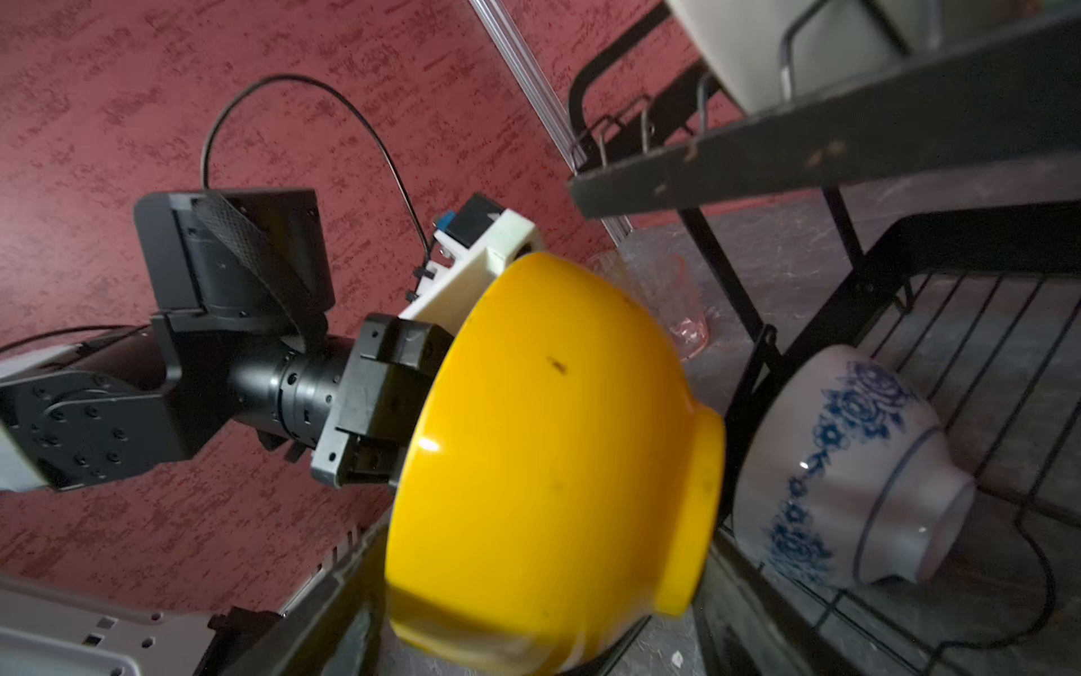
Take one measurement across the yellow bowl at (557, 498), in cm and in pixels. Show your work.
Physical size ≈ 6.2 cm
Edges: (415, 433), (714, 518)
Size in pixels = √((714 - 415)² + (518 - 433)²) = 311 px
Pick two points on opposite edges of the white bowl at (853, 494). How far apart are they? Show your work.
Physical size ≈ 9.4 cm
Edges: (798, 578), (913, 390)
Size in pixels = √((913 - 798)² + (578 - 390)²) = 220 px
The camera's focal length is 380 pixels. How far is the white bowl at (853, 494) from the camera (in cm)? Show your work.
Distance = focal length · physical size / size in pixels = 380 · 9.4 / 220 = 16.2 cm
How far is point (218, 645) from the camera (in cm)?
29.1
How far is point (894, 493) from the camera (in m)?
0.152
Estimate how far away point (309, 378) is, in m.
0.182
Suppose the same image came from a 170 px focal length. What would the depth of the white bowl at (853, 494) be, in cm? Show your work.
Distance = focal length · physical size / size in pixels = 170 · 9.4 / 220 = 7.3 cm
